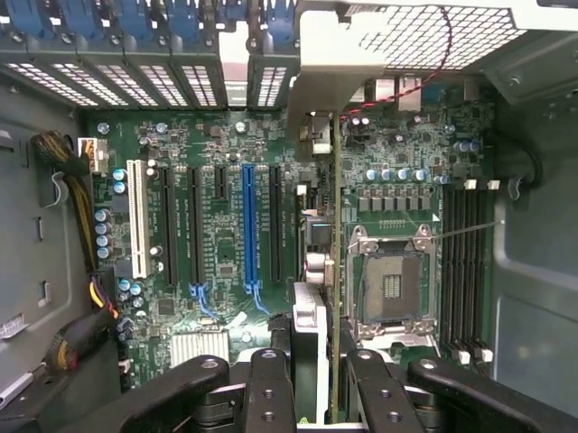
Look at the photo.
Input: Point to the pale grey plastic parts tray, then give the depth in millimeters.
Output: This image doesn't seem to have a pale grey plastic parts tray in it.
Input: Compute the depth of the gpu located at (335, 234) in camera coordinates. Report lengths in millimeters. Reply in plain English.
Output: Close to 132 millimeters.
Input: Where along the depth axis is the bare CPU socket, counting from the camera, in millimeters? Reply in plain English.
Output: That's 294 millimeters.
